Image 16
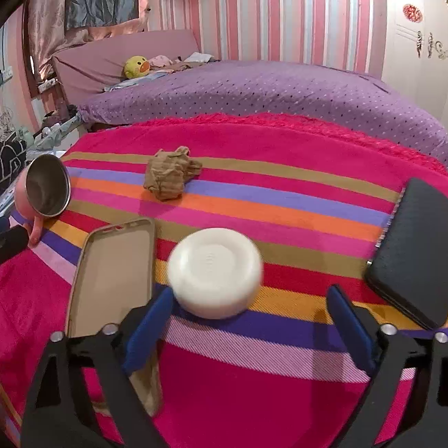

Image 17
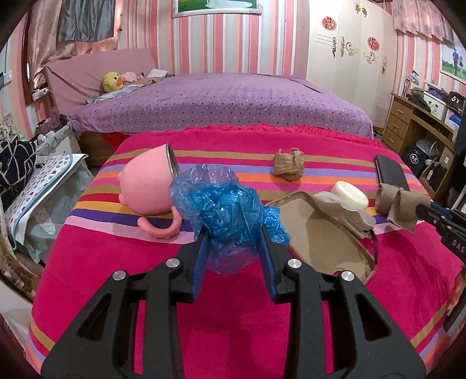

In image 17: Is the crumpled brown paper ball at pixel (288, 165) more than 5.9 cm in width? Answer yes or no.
No.
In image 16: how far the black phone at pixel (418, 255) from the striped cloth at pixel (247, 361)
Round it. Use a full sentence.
In the real scene, the black phone at pixel (418, 255) and the striped cloth at pixel (247, 361) are separated by 14 cm, point to point.
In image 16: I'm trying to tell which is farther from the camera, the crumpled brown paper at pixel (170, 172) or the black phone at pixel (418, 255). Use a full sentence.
In terms of distance to the camera, between the crumpled brown paper at pixel (170, 172) and the black phone at pixel (418, 255) the larger belongs to the crumpled brown paper.
